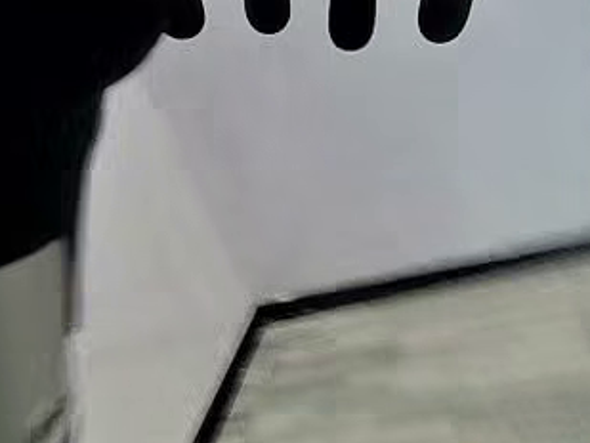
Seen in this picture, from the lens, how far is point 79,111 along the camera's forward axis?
0.198 ft

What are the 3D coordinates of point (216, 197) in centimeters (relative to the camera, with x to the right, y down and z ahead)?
(-17.0, -5.3, 131.1)

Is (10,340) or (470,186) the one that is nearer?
(10,340)

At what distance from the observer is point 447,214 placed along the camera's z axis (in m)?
1.18

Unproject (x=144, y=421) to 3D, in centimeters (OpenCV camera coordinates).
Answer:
(-23.7, 31.1, 98.9)

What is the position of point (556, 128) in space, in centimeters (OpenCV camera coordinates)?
(46.0, -16.4, 104.4)

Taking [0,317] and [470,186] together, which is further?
[470,186]

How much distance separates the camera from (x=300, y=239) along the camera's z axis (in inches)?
51.08

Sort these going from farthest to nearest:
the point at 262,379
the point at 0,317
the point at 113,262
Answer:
1. the point at 262,379
2. the point at 113,262
3. the point at 0,317

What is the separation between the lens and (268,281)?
1.37 meters

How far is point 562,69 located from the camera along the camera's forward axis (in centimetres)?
99.6

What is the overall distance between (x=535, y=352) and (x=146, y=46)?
104.6cm

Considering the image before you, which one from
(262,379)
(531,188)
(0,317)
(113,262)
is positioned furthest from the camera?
(262,379)

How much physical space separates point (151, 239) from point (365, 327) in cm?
48.8

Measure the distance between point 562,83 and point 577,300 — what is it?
0.39m

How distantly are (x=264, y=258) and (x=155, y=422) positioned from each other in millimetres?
443

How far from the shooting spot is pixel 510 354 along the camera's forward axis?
1031mm

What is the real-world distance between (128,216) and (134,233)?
0.105 feet

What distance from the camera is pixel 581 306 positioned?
105.8cm

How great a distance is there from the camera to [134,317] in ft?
3.37

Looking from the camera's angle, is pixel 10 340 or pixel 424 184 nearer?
pixel 10 340

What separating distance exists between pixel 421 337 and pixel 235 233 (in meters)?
0.45

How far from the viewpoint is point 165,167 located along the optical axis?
1.20 m
